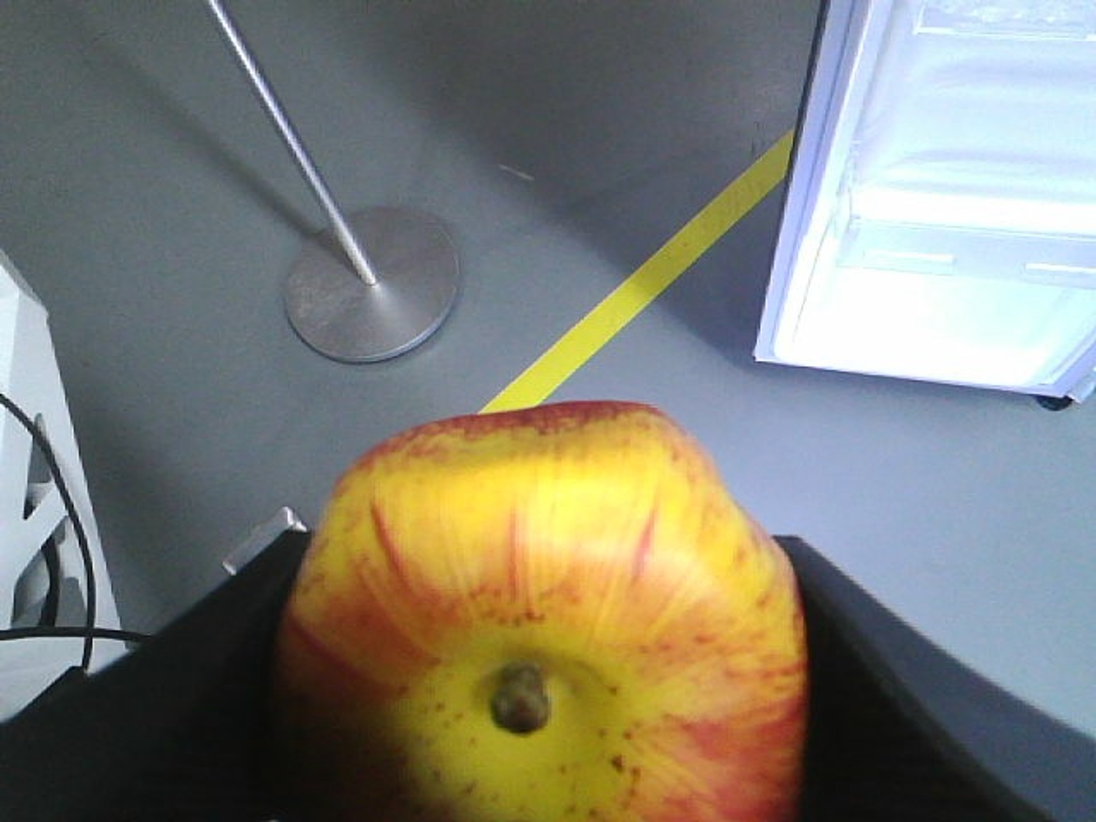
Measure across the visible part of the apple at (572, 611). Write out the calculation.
Actual size ≈ 5.9 cm
Edge pixels: (285, 611), (800, 611)
Size in pixels = 800 - 285 = 515 px
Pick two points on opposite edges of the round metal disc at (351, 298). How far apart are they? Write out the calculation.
Actual size ≈ 27.8 cm
Edge pixels: (296, 330), (451, 242)
Size in pixels = √((451 - 296)² + (330 - 242)²) = 178 px
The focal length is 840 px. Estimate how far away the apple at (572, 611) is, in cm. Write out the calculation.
Depth = focal length · actual size / size in pixels = 840 · 5.9 / 515 = 9.6 cm
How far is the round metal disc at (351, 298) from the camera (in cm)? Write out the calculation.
Depth = focal length · actual size / size in pixels = 840 · 27.8 / 178 = 131.2 cm
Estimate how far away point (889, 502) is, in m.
1.11
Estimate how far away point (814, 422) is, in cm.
116.4
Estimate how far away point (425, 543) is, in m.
0.09
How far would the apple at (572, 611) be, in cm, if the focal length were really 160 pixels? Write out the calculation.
Depth = focal length · actual size / size in pixels = 160 · 5.9 / 515 = 1.8 cm
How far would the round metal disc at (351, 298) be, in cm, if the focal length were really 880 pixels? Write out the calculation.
Depth = focal length · actual size / size in pixels = 880 · 27.8 / 178 = 137.4 cm
